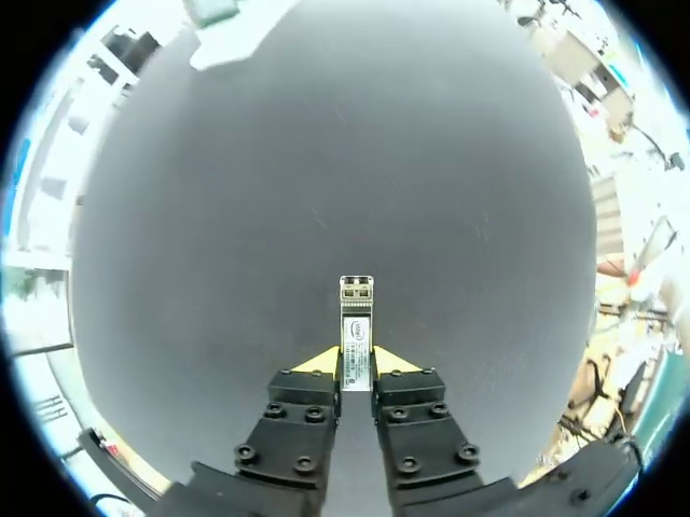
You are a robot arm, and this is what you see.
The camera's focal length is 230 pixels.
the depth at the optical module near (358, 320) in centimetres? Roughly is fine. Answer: 10 centimetres
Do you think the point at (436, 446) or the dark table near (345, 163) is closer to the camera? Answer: the point at (436, 446)
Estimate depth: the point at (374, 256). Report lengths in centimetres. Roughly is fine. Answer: 12 centimetres
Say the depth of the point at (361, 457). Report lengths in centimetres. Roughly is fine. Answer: 11 centimetres
